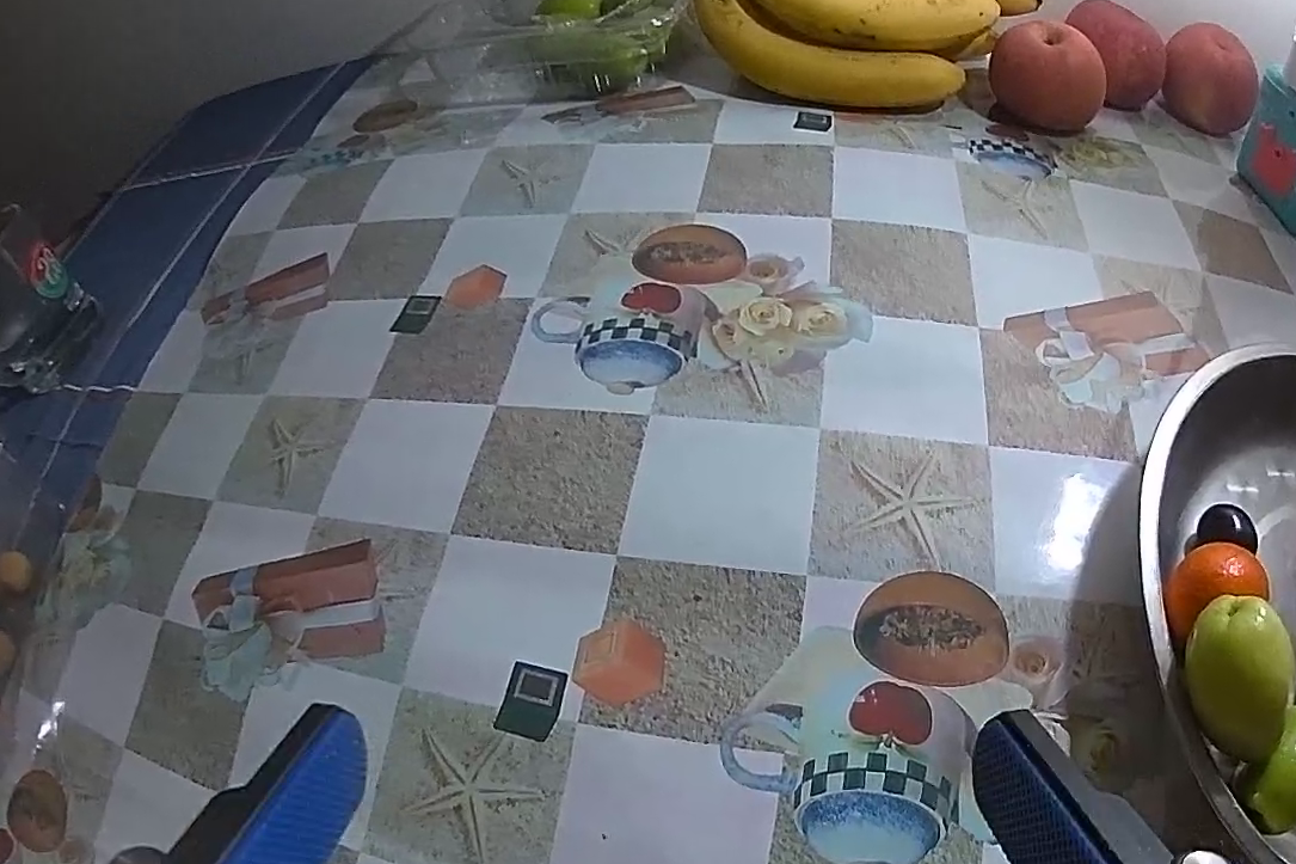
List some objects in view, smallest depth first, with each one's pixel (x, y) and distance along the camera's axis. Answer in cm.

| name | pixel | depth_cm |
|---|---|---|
| green fruit | [1239, 668] | 15.6 |
| black olive | [1221, 522] | 21.4 |
| red apple | [1046, 74] | 32.8 |
| red apple | [1210, 85] | 32.8 |

